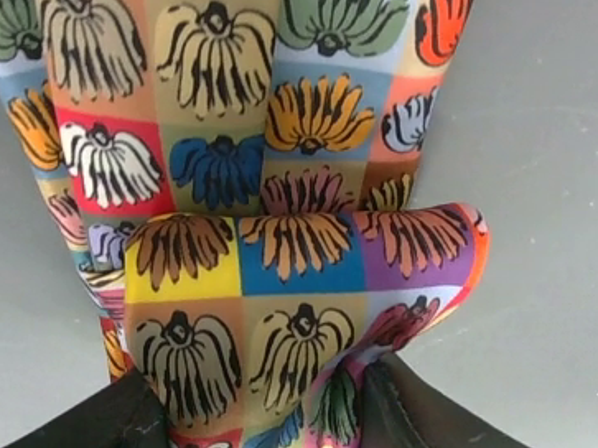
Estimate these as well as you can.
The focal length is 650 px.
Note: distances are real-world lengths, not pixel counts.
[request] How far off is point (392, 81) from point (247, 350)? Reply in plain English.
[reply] Between point (247, 350) and point (392, 81), the distance is 4.8 cm.
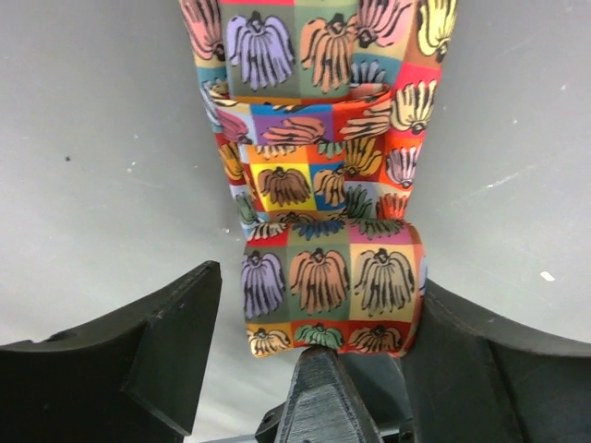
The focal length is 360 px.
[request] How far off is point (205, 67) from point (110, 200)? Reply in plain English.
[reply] Between point (110, 200) and point (205, 67), the distance is 8.3 cm.
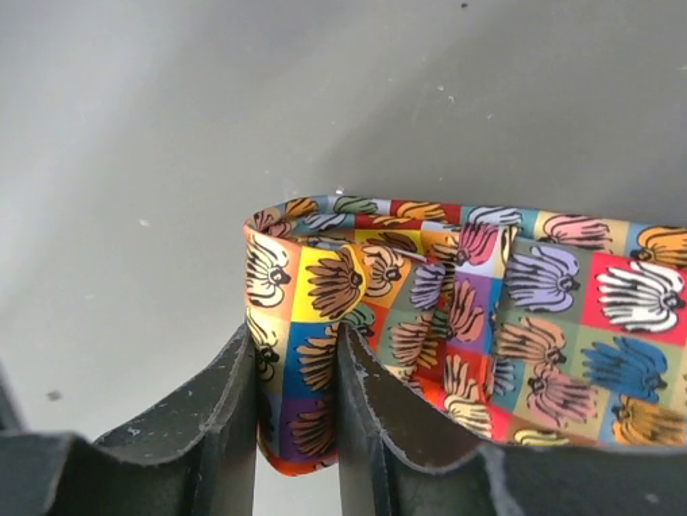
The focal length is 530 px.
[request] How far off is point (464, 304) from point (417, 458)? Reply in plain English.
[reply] Between point (417, 458) and point (464, 304), the distance is 9.3 cm.
